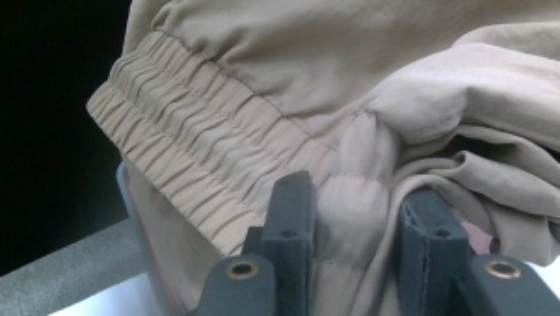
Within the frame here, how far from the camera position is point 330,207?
0.085 metres

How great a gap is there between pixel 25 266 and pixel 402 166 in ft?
5.260

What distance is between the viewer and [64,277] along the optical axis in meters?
1.316

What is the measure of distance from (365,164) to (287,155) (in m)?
0.058

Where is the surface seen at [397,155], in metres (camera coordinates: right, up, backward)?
(0.026, 0.001, -0.089)

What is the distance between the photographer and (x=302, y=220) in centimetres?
8.0

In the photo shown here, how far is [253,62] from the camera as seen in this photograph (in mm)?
172

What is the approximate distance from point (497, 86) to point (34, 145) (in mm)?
1217

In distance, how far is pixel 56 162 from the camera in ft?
3.774

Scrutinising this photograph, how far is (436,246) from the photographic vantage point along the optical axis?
0.231 ft

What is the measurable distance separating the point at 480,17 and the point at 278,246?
101mm

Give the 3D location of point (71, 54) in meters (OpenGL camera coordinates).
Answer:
(-0.496, 0.246, -1.029)

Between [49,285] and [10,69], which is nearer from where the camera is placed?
[10,69]

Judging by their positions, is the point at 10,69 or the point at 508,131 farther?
the point at 10,69

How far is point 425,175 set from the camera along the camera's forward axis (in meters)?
0.089

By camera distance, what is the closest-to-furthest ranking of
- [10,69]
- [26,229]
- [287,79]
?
[287,79], [10,69], [26,229]

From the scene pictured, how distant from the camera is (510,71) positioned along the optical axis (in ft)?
0.287
